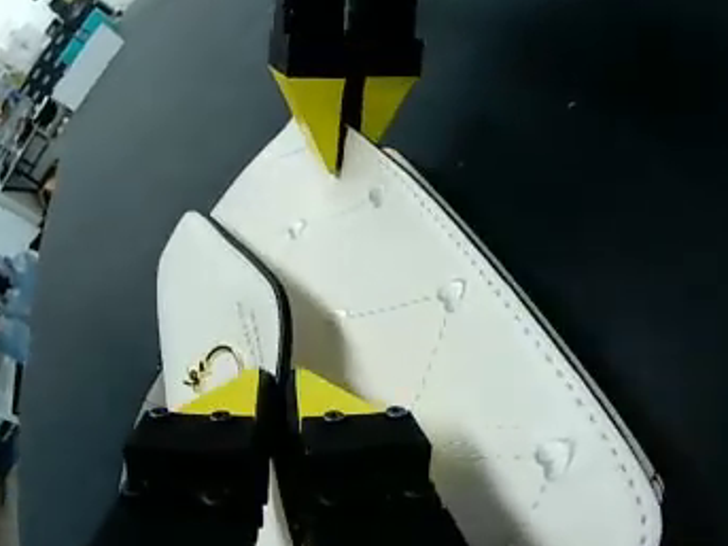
Which one is closer up, the surface at <100, 311> or the surface at <223, 364>? -> The nearer one is the surface at <223, 364>.
Which is at a greater distance from the camera, the surface at <35, 107> or the surface at <438, 343>? -> I think the surface at <35, 107>.
The surface at <463, 389> vs the surface at <13, 62>, which is nearer the lens? -> The surface at <463, 389> is nearer the lens.
Please tell me the depth of the surface at <512, 402> as seen from the camera. -> 112 millimeters from the camera.
